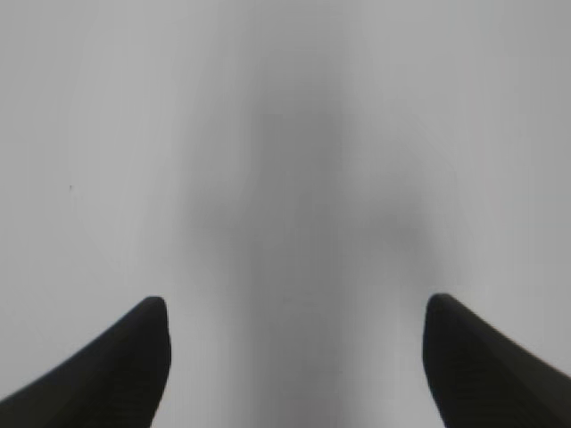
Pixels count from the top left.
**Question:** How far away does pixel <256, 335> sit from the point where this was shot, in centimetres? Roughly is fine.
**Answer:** 24 centimetres

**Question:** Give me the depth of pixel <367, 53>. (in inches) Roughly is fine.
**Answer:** 9 inches

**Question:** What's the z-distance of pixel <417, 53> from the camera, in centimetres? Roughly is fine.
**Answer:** 23 centimetres

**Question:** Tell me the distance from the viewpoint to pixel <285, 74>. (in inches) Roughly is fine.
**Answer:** 10 inches

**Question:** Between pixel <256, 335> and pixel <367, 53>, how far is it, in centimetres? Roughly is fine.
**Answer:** 16 centimetres

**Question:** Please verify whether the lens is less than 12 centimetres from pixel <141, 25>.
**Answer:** No

